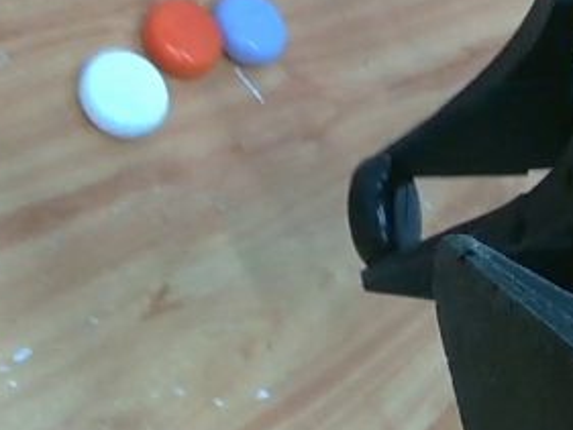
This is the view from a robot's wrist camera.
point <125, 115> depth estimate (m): 0.406
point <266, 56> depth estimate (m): 0.483
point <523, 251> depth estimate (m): 0.266
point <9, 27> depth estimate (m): 0.405
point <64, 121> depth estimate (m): 0.405
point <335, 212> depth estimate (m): 0.489
